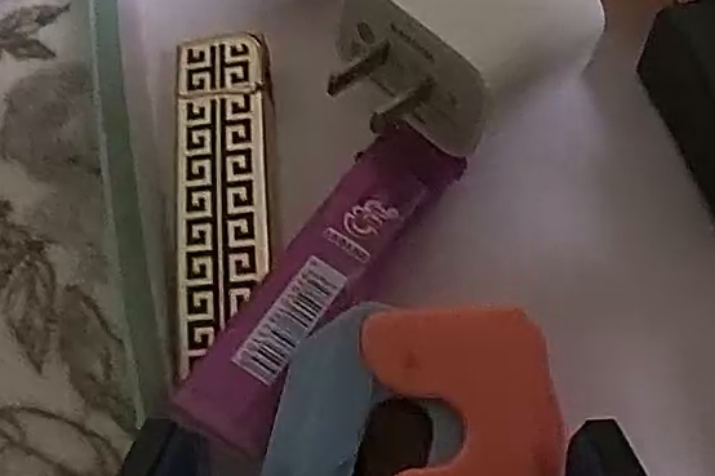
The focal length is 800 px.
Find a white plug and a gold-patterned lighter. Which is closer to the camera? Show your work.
White plug: at (467, 19), depth ≈ 15.1 cm
Gold-patterned lighter: at (223, 71), depth ≈ 17.3 cm
Compare the depths: 15.1 < 17.3
Answer: white plug
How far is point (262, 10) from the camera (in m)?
0.197
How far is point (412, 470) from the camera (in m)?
0.106
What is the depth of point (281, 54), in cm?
19.2
